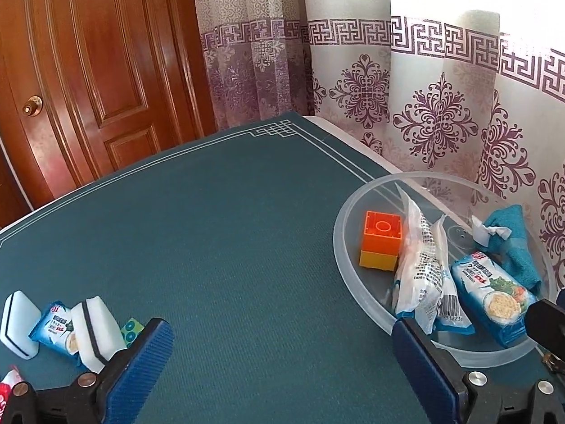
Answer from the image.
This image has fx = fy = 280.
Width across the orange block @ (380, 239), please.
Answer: 32 millimetres
